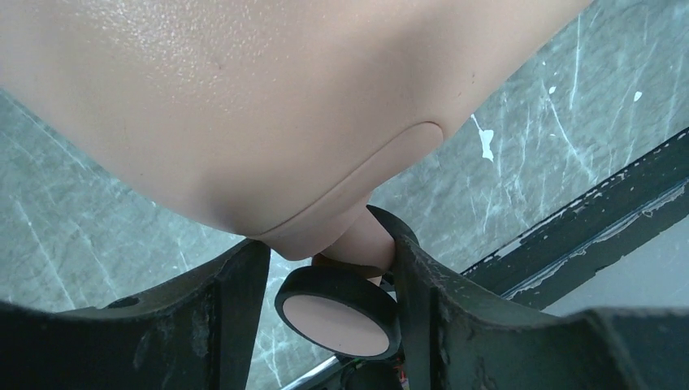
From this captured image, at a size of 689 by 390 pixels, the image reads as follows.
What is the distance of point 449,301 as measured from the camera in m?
0.078

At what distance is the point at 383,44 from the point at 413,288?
0.069 meters

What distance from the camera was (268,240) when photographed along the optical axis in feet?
0.387

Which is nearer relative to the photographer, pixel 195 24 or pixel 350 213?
pixel 195 24

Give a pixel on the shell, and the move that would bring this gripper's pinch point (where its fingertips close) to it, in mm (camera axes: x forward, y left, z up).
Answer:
(244, 106), offset (-66, 17, 39)

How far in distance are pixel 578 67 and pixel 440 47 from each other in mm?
344

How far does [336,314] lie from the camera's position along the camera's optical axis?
142 millimetres

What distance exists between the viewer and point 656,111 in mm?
380

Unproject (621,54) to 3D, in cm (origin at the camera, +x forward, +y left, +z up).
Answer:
(34.8, -28.0, 14.3)

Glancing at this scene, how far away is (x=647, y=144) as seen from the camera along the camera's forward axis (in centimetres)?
39.3

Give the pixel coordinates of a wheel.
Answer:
(337,312)

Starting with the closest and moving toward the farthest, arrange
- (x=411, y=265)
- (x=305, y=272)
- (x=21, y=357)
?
1. (x=21, y=357)
2. (x=411, y=265)
3. (x=305, y=272)

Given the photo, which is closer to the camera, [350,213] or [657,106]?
[350,213]

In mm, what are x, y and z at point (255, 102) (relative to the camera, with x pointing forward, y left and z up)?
(83, 21, 22)

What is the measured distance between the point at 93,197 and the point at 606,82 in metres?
0.498

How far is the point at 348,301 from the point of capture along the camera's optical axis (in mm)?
135

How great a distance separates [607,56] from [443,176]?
202 millimetres

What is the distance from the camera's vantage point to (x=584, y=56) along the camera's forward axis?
340 millimetres

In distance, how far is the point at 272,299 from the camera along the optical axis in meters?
0.361
